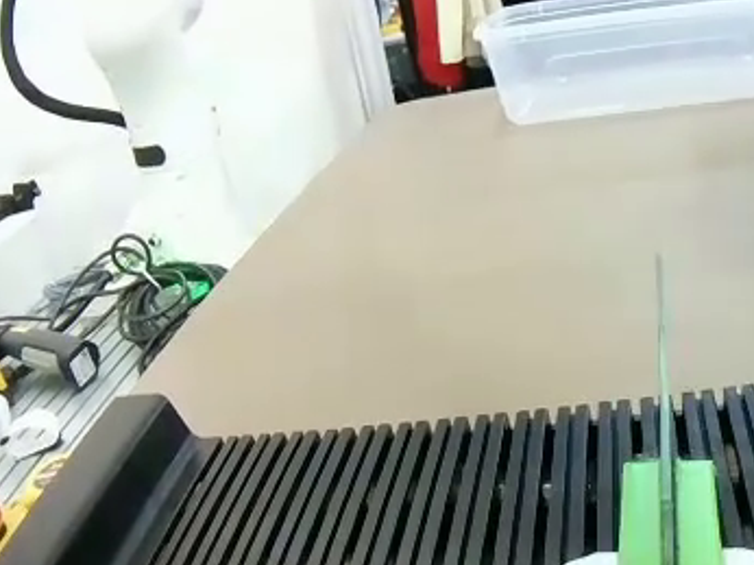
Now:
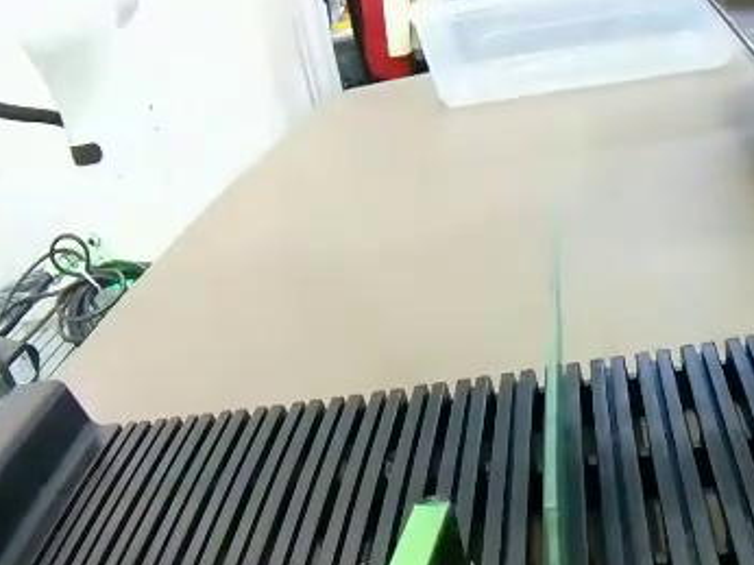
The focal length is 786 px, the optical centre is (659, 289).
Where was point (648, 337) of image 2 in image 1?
[732, 371]
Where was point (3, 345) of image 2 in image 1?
[64, 342]
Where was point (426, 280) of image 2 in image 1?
[510, 304]
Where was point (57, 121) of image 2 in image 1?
[119, 121]
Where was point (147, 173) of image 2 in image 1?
[210, 177]
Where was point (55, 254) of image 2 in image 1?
[116, 252]
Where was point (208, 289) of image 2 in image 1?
[289, 302]
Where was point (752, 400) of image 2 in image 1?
out of view
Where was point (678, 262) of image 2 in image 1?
[752, 296]
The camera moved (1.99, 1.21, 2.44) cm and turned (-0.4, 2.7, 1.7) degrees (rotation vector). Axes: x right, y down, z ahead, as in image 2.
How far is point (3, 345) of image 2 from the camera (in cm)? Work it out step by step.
Match in image 1: (64, 342)
Lens distortion: too large to triangulate
Depth ~ 60.2 cm
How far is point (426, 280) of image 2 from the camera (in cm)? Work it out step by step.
Match in image 1: (510, 304)
Lens distortion: too large to triangulate
Depth ~ 39.1 cm
